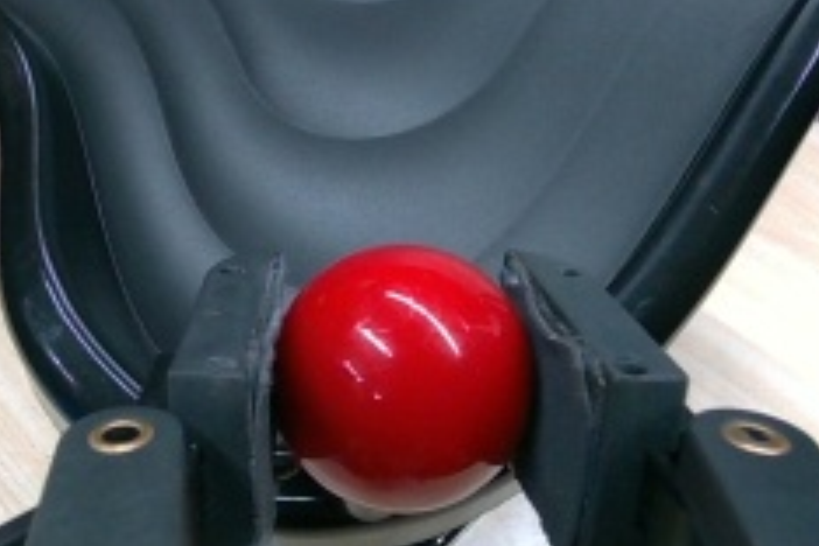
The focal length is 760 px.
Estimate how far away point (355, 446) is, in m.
0.084
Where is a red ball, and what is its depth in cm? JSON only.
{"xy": [404, 348], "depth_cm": 8.4}
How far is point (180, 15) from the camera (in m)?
0.190
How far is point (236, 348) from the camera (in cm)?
7.7
